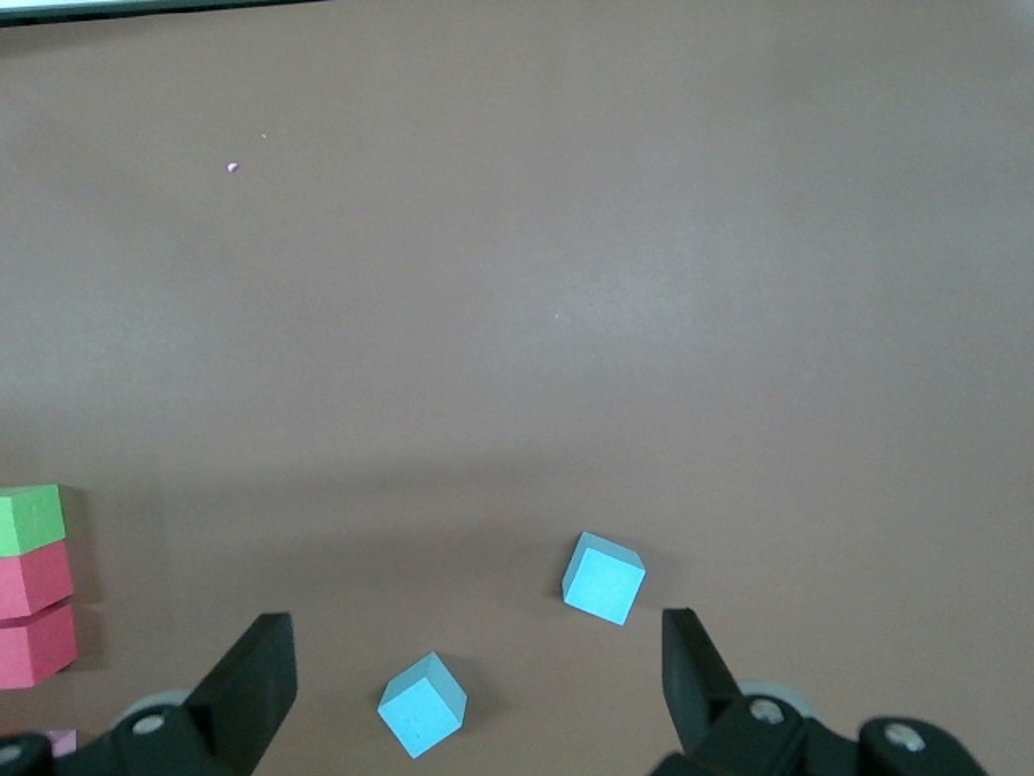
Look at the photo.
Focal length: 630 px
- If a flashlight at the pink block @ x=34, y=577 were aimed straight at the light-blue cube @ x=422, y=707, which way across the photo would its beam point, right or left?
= right
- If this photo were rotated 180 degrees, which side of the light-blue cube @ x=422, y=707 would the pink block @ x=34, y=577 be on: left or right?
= right
